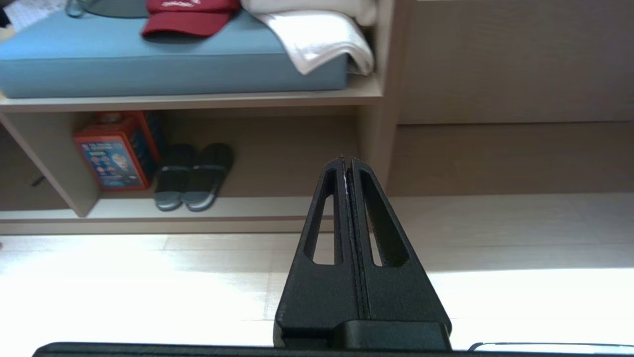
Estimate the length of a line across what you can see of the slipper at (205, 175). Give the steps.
True size ≈ 10.4 cm
Edges: (192, 169), (222, 184)
Size in pixels = √((222 − 192)² + (184 − 169)²) = 34 px
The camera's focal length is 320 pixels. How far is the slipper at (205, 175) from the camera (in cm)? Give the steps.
Depth = focal length × true size / size in pixels = 320 × 10.4 / 34 = 97.9 cm
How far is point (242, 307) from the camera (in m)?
0.775
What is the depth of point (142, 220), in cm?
89.4
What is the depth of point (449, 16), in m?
1.026
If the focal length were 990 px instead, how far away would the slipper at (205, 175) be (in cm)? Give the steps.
Depth = focal length × true size / size in pixels = 990 × 10.4 / 34 = 302.8 cm
